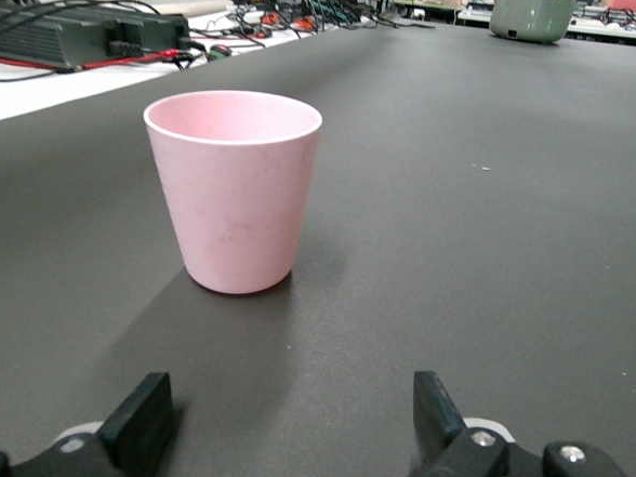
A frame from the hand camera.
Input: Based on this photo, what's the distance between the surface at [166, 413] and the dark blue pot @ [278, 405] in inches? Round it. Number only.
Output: Not visible.
Input: Measure the surface at [232, 391] to the surface at [436, 34], straight line. Use inches. Round it. Number only.
Output: 56
Input: How far is the pink cup from where the picture was taken in inches? Round it. Number only.
Output: 7
